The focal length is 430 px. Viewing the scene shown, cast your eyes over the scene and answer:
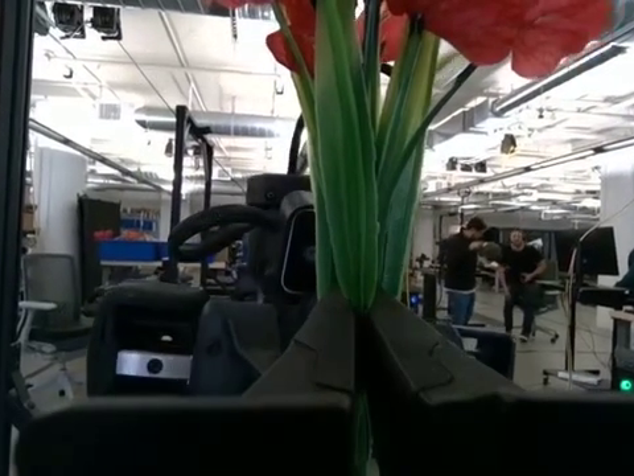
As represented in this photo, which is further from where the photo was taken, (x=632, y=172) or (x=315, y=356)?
(x=632, y=172)

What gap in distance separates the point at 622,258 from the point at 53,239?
526.4cm

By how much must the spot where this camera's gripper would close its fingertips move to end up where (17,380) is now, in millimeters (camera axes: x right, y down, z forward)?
(-394, 166, 428)

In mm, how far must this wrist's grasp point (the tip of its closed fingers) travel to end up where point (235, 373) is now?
70

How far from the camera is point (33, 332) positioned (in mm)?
3044

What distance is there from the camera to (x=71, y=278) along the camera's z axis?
3.539 m

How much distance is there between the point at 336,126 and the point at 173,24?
4.062 metres

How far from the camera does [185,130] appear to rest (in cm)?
210.0

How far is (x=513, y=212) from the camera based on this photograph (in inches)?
202.90

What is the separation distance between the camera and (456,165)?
5413mm

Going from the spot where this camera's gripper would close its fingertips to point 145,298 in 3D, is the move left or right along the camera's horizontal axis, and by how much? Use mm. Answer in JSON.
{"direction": "left", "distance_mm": 79}

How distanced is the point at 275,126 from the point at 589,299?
3.518m

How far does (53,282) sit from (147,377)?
3771 millimetres

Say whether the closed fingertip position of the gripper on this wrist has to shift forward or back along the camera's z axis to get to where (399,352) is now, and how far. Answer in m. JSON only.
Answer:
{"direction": "back", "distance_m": 0.039}

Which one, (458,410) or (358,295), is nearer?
(458,410)

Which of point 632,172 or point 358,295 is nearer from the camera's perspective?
point 358,295

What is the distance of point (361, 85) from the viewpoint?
9.9 cm

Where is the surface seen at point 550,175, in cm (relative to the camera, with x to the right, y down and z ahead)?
(275.0, -74.2, 511.6)

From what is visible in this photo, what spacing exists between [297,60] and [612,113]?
218.27 inches

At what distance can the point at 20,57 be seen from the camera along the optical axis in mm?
528

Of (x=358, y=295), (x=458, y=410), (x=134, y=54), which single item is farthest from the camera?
(x=134, y=54)

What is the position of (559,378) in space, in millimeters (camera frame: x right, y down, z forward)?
(2100, 1221, 3767)

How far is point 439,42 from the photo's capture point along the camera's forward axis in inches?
4.22

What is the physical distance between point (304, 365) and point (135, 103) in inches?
212.44

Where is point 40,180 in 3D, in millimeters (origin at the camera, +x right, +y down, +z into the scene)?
(-2847, -590, 4278)

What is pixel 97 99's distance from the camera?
4.577 meters

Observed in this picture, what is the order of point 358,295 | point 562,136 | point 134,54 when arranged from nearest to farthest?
point 358,295 → point 134,54 → point 562,136
